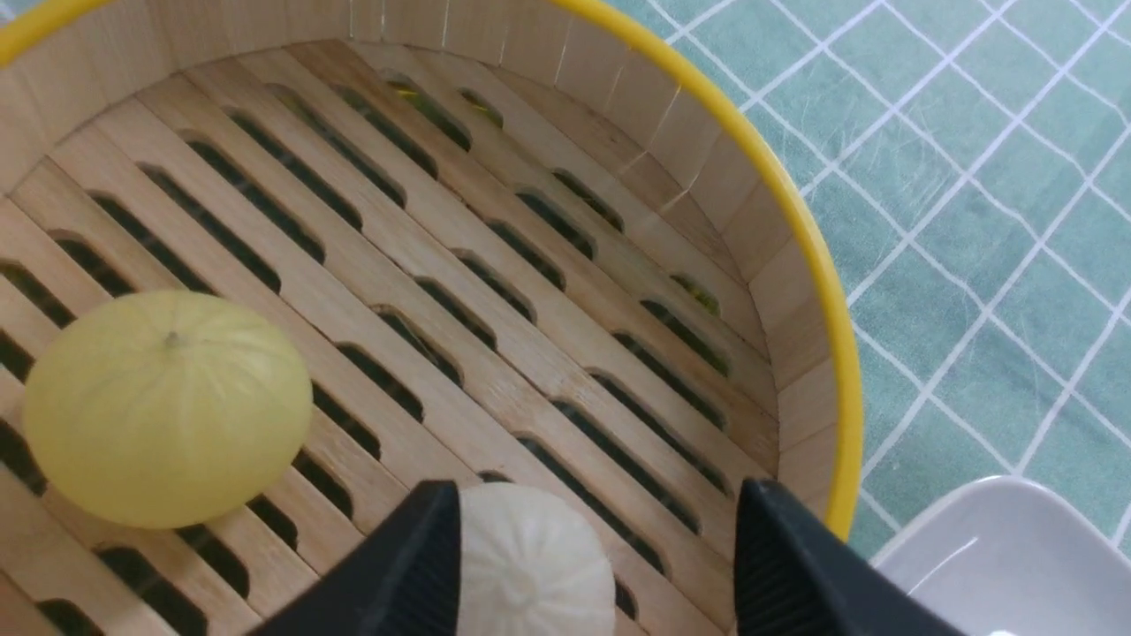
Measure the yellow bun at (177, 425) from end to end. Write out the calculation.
Physical span ~ 5.2 cm
Edges: (105, 304), (229, 511)
Span in the image = sqrt((229 - 105)**2 + (511 - 304)**2) = 241 px
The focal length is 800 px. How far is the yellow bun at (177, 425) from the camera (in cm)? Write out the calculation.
Depth = focal length * physical span / span in the image = 800 * 5.2 / 241 = 17.3 cm
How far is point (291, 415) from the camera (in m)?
0.182
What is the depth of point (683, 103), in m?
0.234
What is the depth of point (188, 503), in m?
0.169
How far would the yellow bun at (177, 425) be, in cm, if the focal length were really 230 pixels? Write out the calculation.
Depth = focal length * physical span / span in the image = 230 * 5.2 / 241 = 5.0 cm
